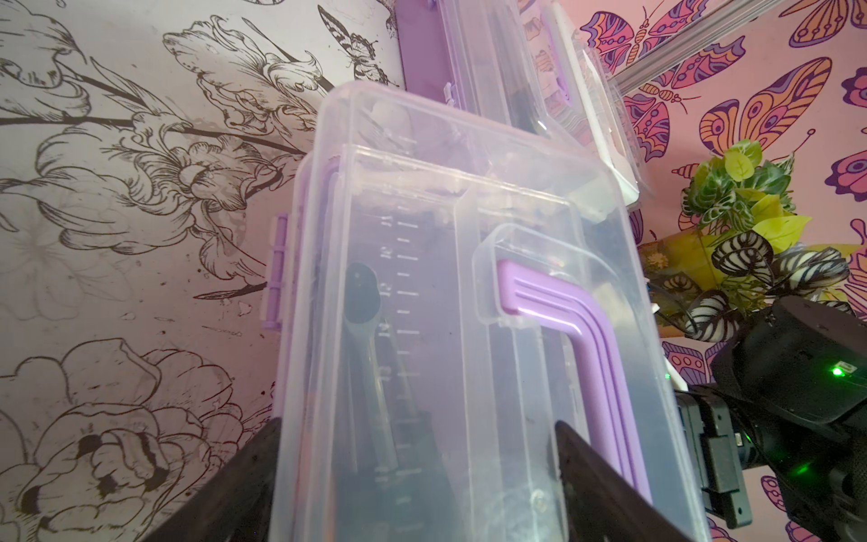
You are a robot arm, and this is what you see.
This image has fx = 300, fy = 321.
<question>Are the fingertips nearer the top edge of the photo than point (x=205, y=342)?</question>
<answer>No.</answer>
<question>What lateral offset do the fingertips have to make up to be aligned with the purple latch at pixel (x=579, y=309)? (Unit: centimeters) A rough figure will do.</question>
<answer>About 7 cm right, I think.</answer>
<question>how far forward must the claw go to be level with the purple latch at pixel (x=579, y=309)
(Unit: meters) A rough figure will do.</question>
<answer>Close to 0.04 m.</answer>
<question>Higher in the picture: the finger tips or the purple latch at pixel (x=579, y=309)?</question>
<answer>In the picture, the purple latch at pixel (x=579, y=309) appears higher than the finger tips.</answer>
